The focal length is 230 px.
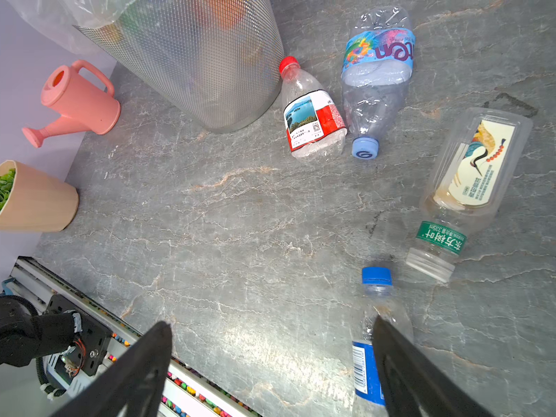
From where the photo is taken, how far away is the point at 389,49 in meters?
0.304

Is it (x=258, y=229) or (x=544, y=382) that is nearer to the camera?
(x=544, y=382)

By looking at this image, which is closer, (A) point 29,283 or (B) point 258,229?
(B) point 258,229

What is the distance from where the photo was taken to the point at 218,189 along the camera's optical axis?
40.2 centimetres

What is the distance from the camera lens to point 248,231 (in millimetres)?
362

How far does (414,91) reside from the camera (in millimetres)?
327

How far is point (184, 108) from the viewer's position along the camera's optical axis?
1.218ft

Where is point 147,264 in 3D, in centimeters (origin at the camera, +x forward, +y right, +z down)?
(41.8, -23.8, 9.4)

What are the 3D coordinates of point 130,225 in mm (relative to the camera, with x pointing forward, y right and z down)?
(458, -296, 30)

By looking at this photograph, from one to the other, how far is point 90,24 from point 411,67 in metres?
0.367

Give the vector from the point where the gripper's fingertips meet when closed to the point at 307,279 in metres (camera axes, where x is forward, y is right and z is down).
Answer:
(0.218, 0.041, 0.039)

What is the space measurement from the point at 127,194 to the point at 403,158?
0.515m

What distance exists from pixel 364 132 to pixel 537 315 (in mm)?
241

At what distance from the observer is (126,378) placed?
0.069 m

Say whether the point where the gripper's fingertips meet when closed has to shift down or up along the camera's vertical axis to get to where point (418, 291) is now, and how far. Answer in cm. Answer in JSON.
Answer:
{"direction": "down", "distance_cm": 3.8}

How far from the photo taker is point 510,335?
236 mm

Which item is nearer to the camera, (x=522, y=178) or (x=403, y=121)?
(x=522, y=178)

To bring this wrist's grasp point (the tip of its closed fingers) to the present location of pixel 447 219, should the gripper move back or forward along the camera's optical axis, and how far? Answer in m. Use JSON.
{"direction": "forward", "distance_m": 0.145}

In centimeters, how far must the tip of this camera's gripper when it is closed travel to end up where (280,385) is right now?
25.0

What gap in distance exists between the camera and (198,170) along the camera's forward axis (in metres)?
0.431

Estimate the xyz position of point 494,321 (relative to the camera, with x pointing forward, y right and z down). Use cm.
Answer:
(24.2, 21.4, 10.4)

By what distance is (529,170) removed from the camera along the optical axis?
0.263 metres

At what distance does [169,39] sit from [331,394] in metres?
0.417

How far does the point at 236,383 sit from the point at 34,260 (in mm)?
597

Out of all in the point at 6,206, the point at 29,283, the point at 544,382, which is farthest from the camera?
the point at 29,283

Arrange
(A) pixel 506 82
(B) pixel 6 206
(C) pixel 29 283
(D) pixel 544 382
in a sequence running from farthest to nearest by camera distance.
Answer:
(C) pixel 29 283 > (B) pixel 6 206 > (A) pixel 506 82 > (D) pixel 544 382

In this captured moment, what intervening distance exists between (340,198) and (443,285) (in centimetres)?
14.6
